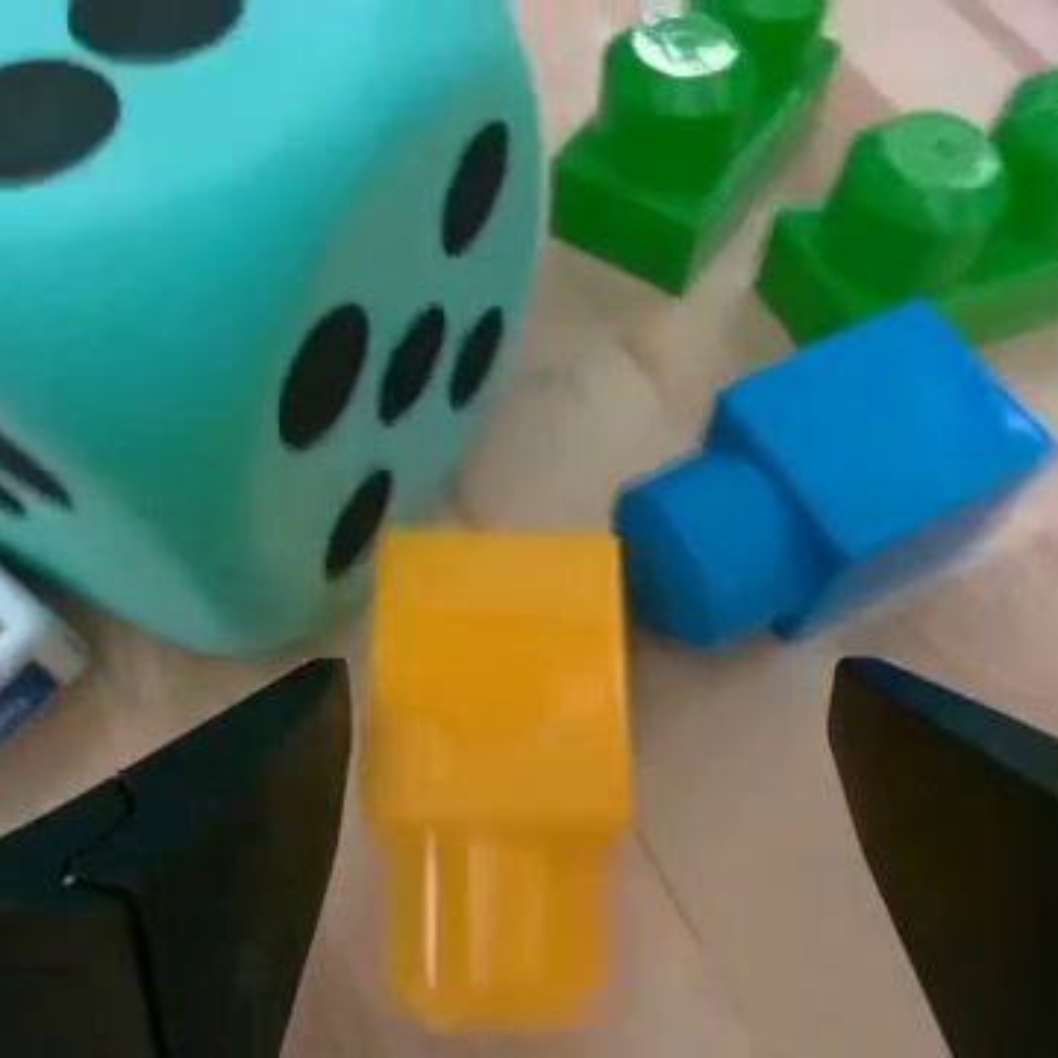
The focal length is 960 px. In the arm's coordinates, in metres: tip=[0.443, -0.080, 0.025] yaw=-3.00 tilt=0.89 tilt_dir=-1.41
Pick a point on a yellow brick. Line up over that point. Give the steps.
Yellow brick: at (492, 706)
Spot straight below the gripper: (607, 713)
Offset right in the image ≈ -0.013 m
Offset up in the image ≈ 0.001 m
Image right, in the arm's axes = (cos(yaw), sin(yaw)) = (cos(-3.00), sin(-3.00)) = (-0.990, -0.141)
Image up, in the arm's axes = (-sin(yaw), cos(yaw)) = (0.141, -0.990)
Move = offset right × image right + offset up × image up = -0.013 × (-0.990, -0.141) + 0.001 × (0.141, -0.990) = (0.013, 0.001) m
Target = tip + move = (0.443, -0.080) + (0.013, 0.001) = (0.456, -0.079) m
Length of the move = √(0.013² + 0.001²) = 0.013 m
Lined up before moving (within 0.02 m)? 0.013 < 0.02, so yes
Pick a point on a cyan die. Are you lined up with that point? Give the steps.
Cyan die: at (119, 280)
Spot straight below the gripper: (607, 713)
Offset right in the image ≈ -0.043 m
Offset up in the image ≈ 0.022 m
Image right, in the arm's axes = (cos(yaw), sin(yaw)) = (cos(-3.00), sin(-3.00)) = (-0.990, -0.141)
Image up, in the arm's axes = (-sin(yaw), cos(yaw)) = (0.141, -0.990)
Move = offset right × image right + offset up × image up = -0.043 × (-0.990, -0.141) + 0.022 × (0.141, -0.990) = (0.046, -0.016) m
Target = tip + move = (0.443, -0.080) + (0.046, -0.016) = (0.489, -0.096) m
Length of the move = √(0.046² + (-0.016)²) = 0.049 m
Lined up (within 0.02 m)? 0.049 ≥ 0.02, so no
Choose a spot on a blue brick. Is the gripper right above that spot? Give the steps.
Blue brick: at (839, 468)
Spot straight below the gripper: (607, 713)
Offset right in the image ≈ 0.033 m
Offset up in the image ≈ 0.035 m
Image right, in the arm's axes = (cos(yaw), sin(yaw)) = (cos(-3.00), sin(-3.00)) = (-0.990, -0.141)
Image up, in the arm's axes = (-sin(yaw), cos(yaw)) = (0.141, -0.990)
Move = offset right × image right + offset up × image up = 0.033 × (-0.990, -0.141) + 0.035 × (0.141, -0.990) = (-0.028, -0.039) m
Target = tip + move = (0.443, -0.080) + (-0.028, -0.039) = (0.415, -0.119) m
Length of the move = √((-0.028)² + (-0.039)²) = 0.048 m
Lined up (within 0.02 m)? 0.048 ≥ 0.02, so no
